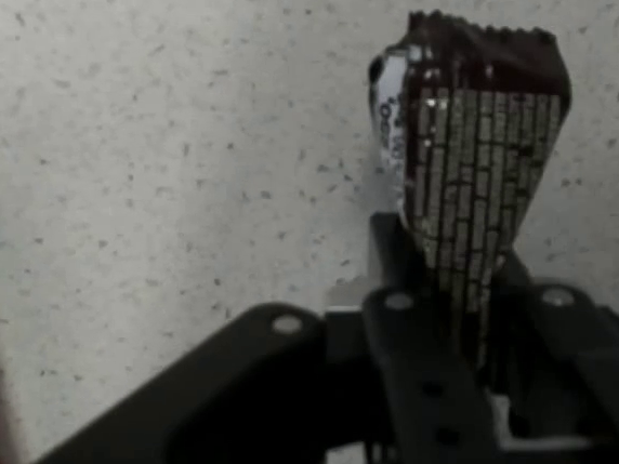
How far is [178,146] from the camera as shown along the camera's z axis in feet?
0.64

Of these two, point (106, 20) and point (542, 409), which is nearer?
point (542, 409)

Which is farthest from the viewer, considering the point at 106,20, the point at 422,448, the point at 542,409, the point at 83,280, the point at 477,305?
the point at 83,280

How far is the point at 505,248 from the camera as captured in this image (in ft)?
0.45

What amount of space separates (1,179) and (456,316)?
0.385 ft

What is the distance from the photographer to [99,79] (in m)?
0.19

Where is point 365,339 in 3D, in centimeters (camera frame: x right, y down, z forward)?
(0.9, 1.7, 12.9)

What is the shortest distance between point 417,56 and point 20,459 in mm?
165

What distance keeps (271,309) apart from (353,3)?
90 mm

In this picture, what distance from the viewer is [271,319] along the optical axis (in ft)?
0.40

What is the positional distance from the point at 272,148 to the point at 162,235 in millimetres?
36

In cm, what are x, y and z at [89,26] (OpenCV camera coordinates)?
(-5.1, -4.8, 18.1)

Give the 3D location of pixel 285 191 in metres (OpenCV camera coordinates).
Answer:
(-0.006, -0.010, 0.200)

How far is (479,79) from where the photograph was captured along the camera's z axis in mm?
126

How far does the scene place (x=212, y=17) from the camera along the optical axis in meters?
0.18

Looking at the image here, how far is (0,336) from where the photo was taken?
20.8cm

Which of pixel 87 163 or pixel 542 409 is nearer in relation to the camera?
pixel 542 409

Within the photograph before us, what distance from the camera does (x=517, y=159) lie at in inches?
5.18

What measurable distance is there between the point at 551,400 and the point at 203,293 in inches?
4.47

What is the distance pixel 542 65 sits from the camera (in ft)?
0.42

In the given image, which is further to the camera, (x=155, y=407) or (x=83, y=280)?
(x=83, y=280)

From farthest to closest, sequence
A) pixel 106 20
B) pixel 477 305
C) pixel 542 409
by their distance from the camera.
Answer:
pixel 106 20 → pixel 477 305 → pixel 542 409

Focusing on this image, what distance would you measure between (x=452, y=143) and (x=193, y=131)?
0.08 m
